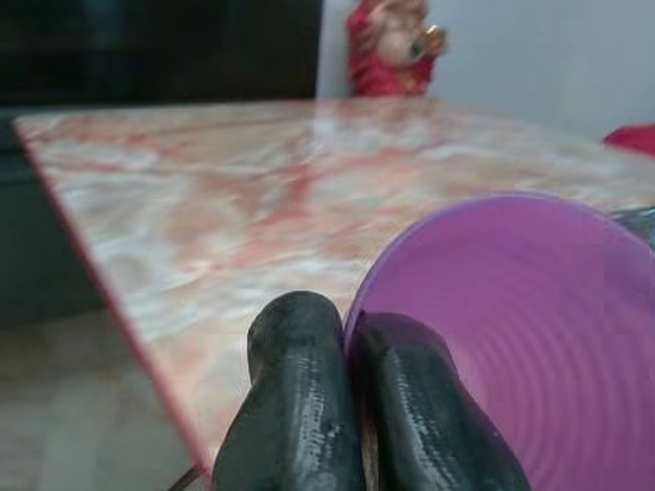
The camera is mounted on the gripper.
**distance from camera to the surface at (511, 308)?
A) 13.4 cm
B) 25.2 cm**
A

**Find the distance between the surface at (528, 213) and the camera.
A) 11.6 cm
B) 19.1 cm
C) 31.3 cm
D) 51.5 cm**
A

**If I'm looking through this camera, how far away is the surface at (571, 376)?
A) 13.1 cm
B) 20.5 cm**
A

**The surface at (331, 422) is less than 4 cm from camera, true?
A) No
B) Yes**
A

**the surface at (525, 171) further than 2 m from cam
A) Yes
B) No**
B

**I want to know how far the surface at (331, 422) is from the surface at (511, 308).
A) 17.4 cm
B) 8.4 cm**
B

